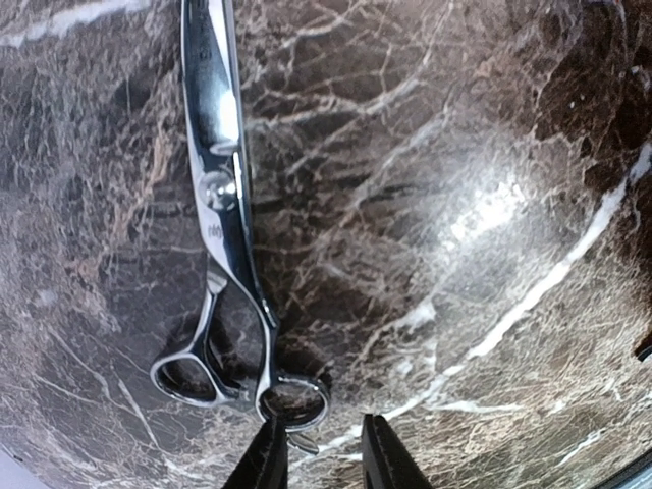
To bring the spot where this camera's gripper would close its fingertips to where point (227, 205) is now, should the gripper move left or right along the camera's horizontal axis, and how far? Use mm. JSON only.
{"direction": "left", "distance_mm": 22}

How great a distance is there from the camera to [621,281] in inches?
3.14

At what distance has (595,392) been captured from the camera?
101mm

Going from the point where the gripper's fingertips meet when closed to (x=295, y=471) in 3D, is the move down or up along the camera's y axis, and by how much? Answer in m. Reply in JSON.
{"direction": "down", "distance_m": 0.040}

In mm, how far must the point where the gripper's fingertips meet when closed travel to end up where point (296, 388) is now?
16

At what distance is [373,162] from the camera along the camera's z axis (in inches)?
2.83

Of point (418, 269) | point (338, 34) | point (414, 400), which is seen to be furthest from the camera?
point (414, 400)

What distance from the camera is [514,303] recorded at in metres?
0.09

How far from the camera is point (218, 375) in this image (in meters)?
0.10

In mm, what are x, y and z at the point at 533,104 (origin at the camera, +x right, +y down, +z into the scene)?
(48, -31, 63)

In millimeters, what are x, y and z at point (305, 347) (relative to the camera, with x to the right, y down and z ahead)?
(-3, 28, 95)

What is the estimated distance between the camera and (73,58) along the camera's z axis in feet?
0.21

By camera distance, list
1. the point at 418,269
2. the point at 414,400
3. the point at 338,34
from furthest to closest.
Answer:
the point at 414,400 > the point at 418,269 > the point at 338,34

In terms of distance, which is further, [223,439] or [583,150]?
[223,439]

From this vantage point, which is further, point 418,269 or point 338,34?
point 418,269

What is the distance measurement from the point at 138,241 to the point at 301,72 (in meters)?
0.06

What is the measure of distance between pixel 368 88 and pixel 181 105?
0.04m

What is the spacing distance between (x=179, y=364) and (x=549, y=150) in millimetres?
120

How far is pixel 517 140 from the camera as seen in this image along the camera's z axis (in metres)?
0.07

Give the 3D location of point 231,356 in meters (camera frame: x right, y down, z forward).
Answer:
(-0.025, 0.033, 0.098)

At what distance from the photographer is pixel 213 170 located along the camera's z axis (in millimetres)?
73

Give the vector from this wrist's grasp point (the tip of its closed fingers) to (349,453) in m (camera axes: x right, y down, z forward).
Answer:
(0.010, 0.025, 0.025)

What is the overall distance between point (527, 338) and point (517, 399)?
0.03 meters

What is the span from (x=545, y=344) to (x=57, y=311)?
163 mm

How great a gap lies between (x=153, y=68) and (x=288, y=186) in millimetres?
42

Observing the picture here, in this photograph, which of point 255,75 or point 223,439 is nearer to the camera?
point 255,75

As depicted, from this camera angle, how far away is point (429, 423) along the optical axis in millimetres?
107
